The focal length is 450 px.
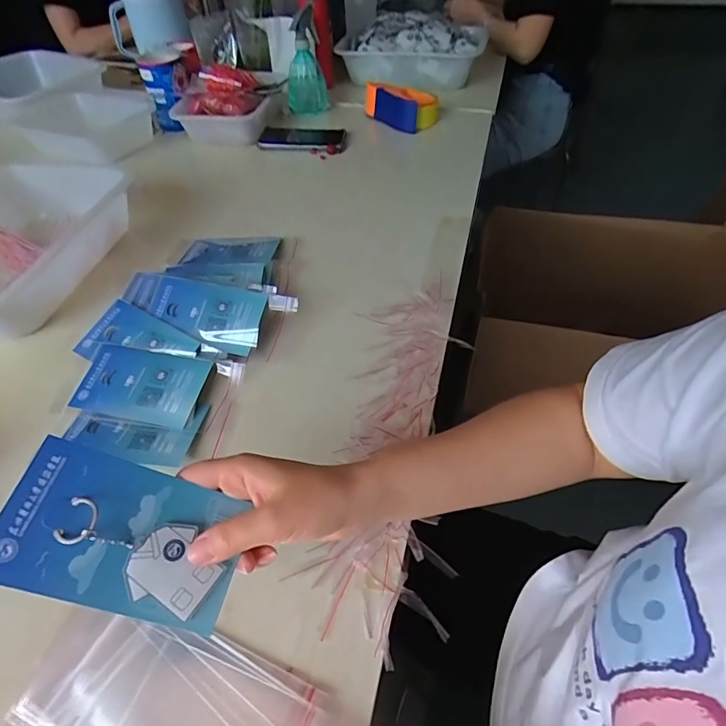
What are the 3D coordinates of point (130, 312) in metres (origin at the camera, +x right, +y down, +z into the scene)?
(-0.280, -0.061, 0.539)

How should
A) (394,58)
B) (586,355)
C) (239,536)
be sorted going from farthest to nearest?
(394,58)
(586,355)
(239,536)

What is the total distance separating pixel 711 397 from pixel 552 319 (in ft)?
4.367

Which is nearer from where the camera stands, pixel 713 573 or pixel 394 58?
pixel 713 573

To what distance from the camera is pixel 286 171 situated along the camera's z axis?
92.4cm

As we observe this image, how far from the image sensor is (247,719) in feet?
0.972

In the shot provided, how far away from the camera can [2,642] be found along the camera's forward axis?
0.340 meters

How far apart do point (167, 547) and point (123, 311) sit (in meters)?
0.363

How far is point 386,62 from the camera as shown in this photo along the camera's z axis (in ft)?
3.312

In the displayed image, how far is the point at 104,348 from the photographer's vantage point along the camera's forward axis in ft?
1.677

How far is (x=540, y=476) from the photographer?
14.47 inches

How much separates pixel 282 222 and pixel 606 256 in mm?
895

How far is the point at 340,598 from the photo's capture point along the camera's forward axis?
0.347 metres

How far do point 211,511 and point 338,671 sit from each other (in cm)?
14.8

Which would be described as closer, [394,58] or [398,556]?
[398,556]

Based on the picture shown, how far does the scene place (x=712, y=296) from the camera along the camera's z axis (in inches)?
51.71

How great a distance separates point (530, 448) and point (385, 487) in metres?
0.127

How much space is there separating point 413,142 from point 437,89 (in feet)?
0.711

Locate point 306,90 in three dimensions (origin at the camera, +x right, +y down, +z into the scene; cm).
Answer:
(-12.4, -59.8, 98.1)

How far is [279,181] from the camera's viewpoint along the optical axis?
3.135 feet

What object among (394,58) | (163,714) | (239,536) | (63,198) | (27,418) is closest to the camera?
(239,536)

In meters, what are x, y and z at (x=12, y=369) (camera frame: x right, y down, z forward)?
(-0.418, 0.008, 0.534)

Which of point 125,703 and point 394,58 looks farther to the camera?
point 394,58
